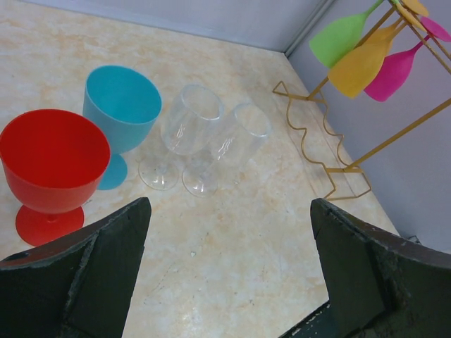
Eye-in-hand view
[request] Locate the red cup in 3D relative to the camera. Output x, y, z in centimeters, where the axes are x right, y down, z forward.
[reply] [-17.5, -1.5, 27.5]
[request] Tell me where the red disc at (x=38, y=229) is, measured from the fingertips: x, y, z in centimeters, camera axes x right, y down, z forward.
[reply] [-23.4, 5.4, 18.3]
